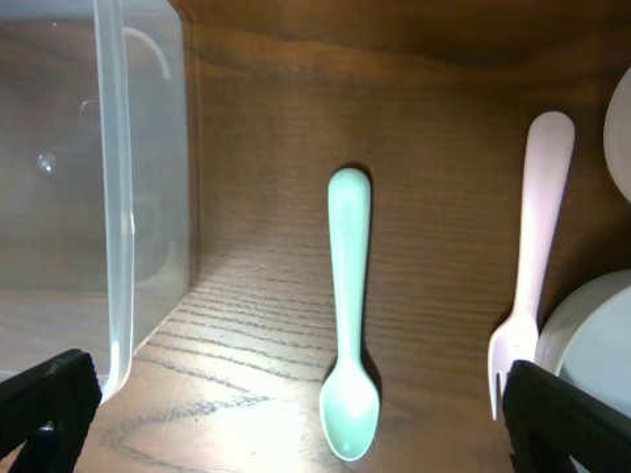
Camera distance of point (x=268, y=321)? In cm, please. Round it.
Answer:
25
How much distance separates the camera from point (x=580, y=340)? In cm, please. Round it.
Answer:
23
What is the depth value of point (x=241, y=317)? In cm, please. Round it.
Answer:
25
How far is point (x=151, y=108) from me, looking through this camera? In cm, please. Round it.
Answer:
23
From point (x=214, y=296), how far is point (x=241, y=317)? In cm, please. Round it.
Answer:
2
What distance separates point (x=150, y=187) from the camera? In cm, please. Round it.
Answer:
24
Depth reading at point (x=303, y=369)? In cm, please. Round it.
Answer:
25
